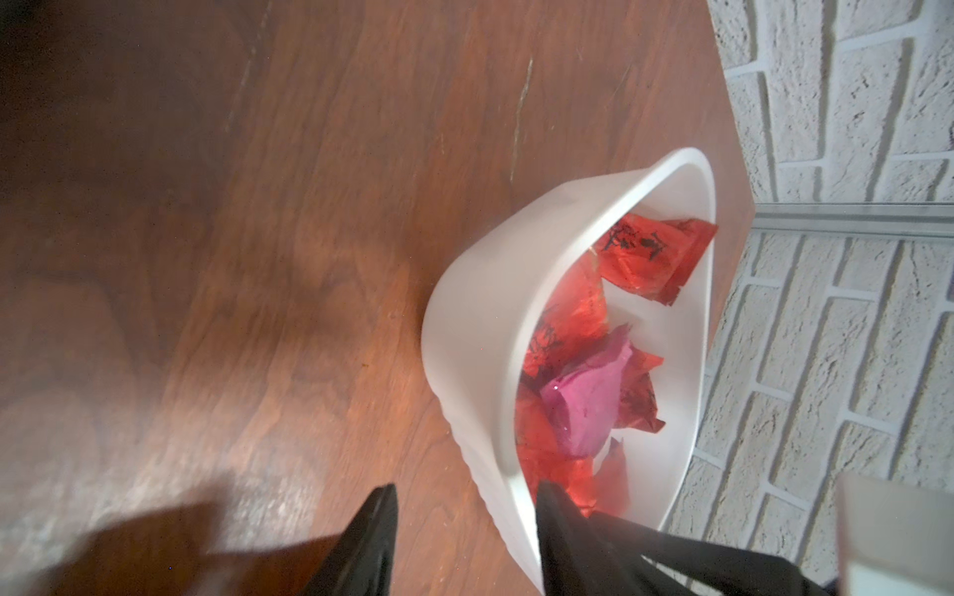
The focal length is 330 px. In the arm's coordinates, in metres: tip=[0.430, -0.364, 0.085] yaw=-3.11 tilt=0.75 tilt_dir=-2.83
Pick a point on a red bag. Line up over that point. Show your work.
Red bag: pixel (571, 328)
Going straight down, the gripper lands at: (369, 401)
Gap right in the picture ≈ 0.092 m
Gap up in the picture ≈ 0.019 m
Picture right, in the arm's axes = (cos(yaw), sin(yaw)) = (cos(-3.11), sin(-3.11)) = (-1.000, -0.032)
Picture up, in the arm's axes = (-sin(yaw), cos(yaw)) = (0.032, -1.000)
Move = gap right · picture right + gap up · picture up = 0.092 · (-1.000, -0.032) + 0.019 · (0.032, -1.000) = (-0.091, -0.022) m
Target = tip + move = (0.430, -0.364) + (-0.091, -0.022) = (0.339, -0.386) m
Length of the move = √((-0.091)² + (-0.022)²) = 0.094 m
Lined up before moving (within 0.02 m)? 0.094 ≥ 0.02, so no
